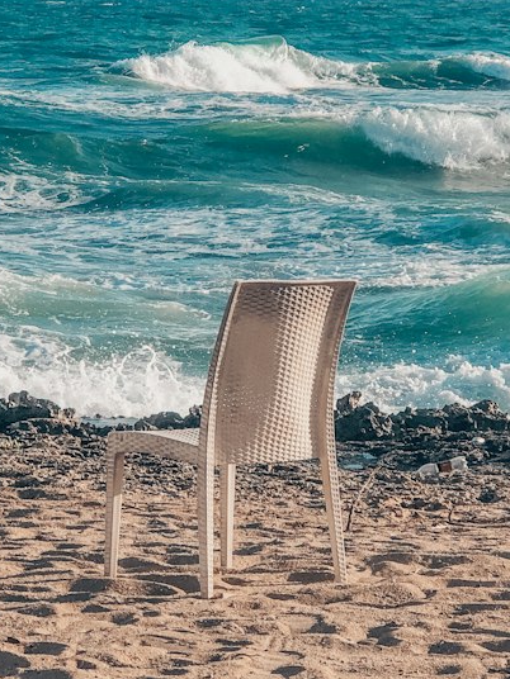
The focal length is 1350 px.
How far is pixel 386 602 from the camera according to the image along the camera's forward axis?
15.1 feet

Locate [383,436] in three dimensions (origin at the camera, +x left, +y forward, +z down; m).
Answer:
(-0.71, 7.51, 0.53)

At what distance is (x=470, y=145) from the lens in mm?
21405

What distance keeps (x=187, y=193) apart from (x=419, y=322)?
823cm

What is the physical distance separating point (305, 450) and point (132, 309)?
6.27m

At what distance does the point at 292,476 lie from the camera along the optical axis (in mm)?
6688

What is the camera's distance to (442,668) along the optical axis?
13.1 ft

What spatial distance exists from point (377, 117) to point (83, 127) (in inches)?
197

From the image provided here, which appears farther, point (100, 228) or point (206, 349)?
point (100, 228)

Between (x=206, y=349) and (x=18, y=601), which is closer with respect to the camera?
(x=18, y=601)

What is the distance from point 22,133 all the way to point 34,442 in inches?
572

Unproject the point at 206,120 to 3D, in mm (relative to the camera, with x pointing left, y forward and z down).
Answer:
(871, 24044, -3910)

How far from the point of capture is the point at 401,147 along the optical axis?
70.7 ft

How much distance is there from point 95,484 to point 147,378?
99.8 inches

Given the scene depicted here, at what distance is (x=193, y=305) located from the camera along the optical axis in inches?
435

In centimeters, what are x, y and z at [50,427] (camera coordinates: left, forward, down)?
(115, 769, 49)

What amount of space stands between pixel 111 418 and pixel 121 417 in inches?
2.7

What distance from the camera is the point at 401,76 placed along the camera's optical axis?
112 feet

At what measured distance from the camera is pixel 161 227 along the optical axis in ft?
51.1

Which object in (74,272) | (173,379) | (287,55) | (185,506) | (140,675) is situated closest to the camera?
(140,675)

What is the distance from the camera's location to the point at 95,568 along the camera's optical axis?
5.01 metres

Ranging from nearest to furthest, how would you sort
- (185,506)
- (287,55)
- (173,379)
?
(185,506) < (173,379) < (287,55)

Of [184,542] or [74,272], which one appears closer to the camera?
[184,542]
